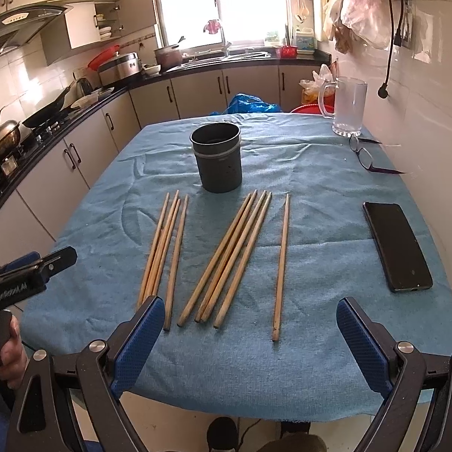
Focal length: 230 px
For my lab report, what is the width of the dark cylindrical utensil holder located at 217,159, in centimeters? 7.2
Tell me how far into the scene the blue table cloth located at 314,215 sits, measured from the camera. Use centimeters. 34.3
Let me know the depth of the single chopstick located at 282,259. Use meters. 0.288
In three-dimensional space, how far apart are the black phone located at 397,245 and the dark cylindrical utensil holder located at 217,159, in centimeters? 29.9
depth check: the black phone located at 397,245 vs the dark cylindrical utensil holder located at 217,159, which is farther dark cylindrical utensil holder
